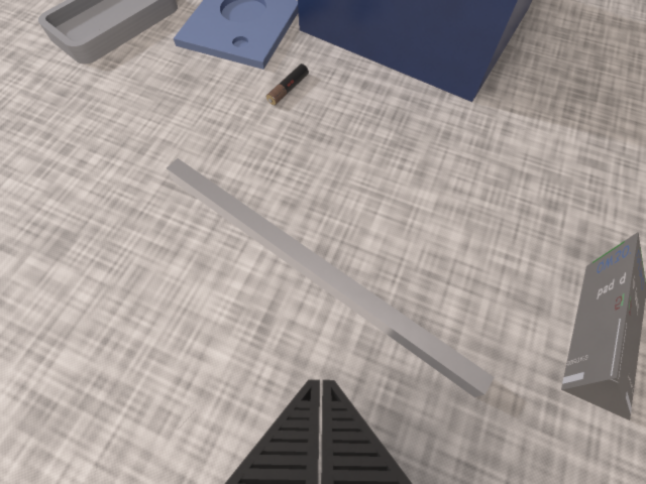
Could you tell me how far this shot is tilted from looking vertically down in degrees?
26 deg
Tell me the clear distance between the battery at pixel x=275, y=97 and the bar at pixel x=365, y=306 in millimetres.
89 mm
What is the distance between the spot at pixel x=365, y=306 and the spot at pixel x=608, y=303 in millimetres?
134 mm
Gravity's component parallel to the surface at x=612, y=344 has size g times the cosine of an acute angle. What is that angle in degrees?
0 deg
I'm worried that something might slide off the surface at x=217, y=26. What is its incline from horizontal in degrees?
0 deg
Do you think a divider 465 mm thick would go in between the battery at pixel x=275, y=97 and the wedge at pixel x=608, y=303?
No
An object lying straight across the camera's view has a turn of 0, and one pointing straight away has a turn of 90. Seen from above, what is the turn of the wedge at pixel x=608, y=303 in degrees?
65 deg
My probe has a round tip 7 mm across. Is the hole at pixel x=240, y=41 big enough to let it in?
Yes
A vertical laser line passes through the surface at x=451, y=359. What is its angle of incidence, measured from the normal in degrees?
0 deg
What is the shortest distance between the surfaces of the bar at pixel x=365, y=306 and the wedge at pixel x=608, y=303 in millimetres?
44 mm
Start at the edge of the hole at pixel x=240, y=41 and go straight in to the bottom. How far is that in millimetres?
4 mm
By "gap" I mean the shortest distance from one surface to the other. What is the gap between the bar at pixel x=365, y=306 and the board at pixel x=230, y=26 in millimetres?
119 mm
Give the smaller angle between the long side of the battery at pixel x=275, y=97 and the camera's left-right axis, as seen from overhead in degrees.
53 deg
